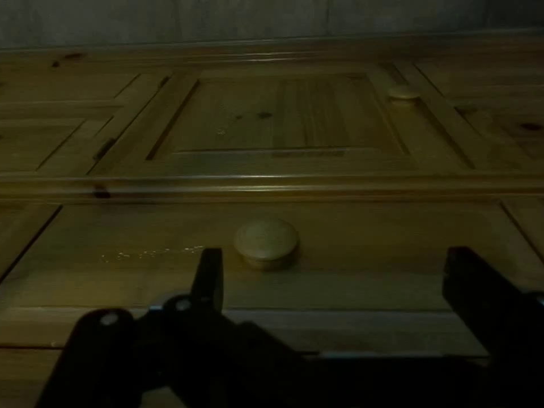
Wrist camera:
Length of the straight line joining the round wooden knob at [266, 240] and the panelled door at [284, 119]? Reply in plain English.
Straight-line distance, the round wooden knob at [266, 240] to the panelled door at [284, 119]: 0.278 meters.
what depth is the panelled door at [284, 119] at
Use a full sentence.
The distance between the camera and the panelled door at [284, 119] comes out to 0.531 meters.
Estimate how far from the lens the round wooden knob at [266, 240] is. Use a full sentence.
The round wooden knob at [266, 240] is at a depth of 0.288 meters.
